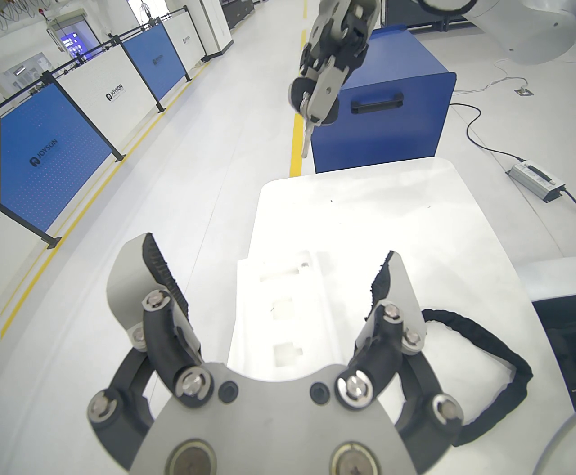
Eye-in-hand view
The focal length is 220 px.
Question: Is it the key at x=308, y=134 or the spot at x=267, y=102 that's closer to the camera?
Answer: the key at x=308, y=134

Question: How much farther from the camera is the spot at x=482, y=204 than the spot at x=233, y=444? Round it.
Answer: approximately 1.1 m

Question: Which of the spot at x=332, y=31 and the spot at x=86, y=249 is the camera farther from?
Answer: the spot at x=86, y=249

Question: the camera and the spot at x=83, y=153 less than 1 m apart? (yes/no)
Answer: no

